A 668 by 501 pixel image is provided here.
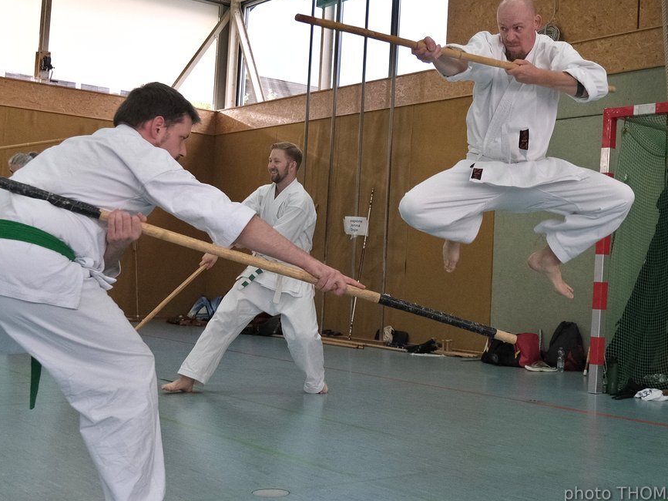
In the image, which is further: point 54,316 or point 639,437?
point 639,437

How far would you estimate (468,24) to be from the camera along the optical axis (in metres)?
10.4

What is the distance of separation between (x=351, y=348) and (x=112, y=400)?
7.79 m

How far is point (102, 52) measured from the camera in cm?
1369

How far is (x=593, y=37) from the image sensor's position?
29.8ft

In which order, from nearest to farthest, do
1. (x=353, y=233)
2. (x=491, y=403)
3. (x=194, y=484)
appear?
(x=194, y=484) < (x=491, y=403) < (x=353, y=233)

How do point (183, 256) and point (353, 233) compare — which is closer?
point (353, 233)

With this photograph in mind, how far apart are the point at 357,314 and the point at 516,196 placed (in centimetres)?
719

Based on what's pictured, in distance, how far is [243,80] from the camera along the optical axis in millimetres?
14784

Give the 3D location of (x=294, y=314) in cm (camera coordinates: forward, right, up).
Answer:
(612, -28, -46)

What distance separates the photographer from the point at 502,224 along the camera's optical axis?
9937 millimetres

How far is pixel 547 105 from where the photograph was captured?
4493mm

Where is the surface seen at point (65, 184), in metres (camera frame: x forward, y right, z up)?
(2.79, -0.87, 0.21)

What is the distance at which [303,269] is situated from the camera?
9.89 feet

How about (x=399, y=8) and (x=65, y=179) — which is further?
(x=399, y=8)

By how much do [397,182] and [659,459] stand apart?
23.7ft

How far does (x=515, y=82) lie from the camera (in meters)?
4.44

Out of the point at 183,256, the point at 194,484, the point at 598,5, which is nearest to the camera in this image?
the point at 194,484

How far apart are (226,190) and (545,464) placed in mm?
10936

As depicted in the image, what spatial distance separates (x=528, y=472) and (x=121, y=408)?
2041mm

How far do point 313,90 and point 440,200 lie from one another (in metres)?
8.83

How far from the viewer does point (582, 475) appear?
3880mm

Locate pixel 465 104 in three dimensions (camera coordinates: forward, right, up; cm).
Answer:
(1041, 161, 178)
